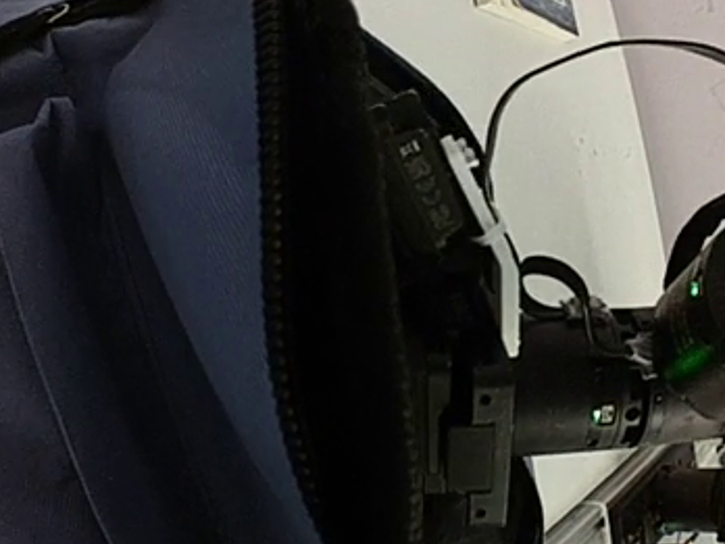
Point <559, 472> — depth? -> ~52.7 centimeters
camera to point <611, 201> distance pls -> ~64.7 centimeters
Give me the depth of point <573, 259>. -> ~57.6 centimeters
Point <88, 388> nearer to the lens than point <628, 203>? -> Yes
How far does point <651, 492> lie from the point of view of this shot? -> ~59.3 centimeters
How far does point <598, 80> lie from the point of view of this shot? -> ~66.2 centimeters
